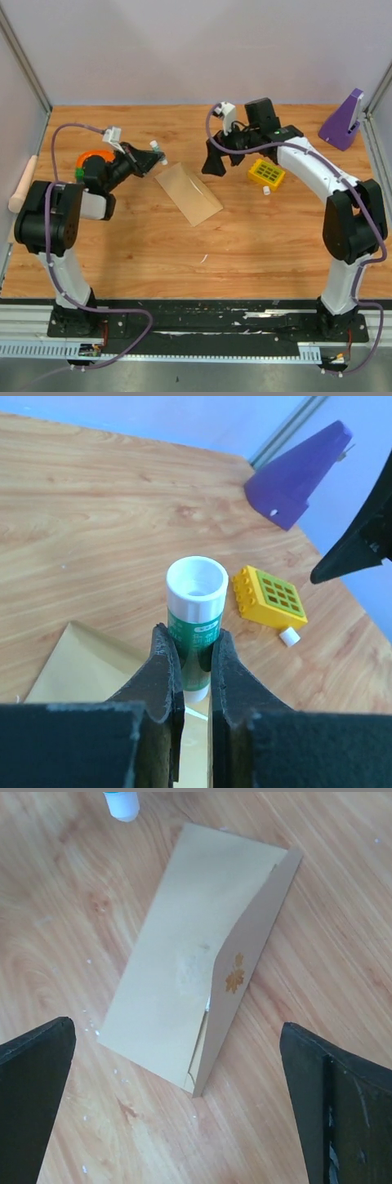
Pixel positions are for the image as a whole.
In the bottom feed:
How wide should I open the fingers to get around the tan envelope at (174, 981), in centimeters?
11.1 cm

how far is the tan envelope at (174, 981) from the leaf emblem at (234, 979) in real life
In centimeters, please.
5.9 cm

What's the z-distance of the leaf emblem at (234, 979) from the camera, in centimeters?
28.2 cm

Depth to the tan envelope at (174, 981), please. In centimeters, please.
31.4 cm

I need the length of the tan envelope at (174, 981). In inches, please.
8.8 in

